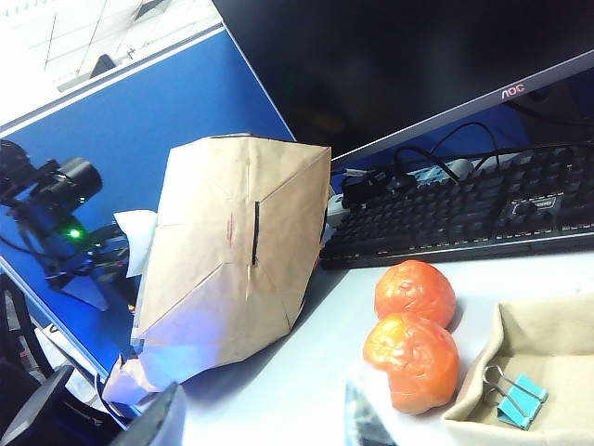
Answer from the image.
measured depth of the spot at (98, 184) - 614 millimeters.
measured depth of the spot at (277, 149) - 510 millimeters.
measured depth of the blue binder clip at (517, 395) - 289 millimeters.
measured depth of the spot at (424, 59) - 497 millimeters.
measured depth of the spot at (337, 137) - 621 millimeters.
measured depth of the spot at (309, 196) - 543 millimeters.
